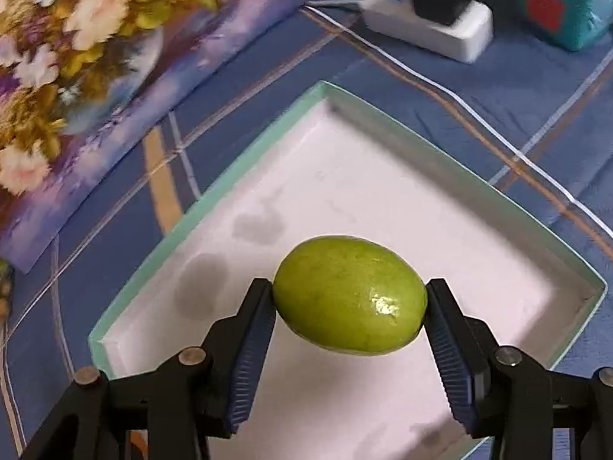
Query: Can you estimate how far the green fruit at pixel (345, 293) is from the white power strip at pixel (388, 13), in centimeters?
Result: ~26.8 centimeters
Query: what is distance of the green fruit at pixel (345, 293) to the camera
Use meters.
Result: ~0.102 meters
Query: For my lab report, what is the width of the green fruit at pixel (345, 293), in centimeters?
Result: ~4.8 centimeters
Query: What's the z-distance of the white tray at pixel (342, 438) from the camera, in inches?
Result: ~7.0 inches
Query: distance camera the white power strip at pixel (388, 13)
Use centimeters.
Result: ~29.0 centimeters
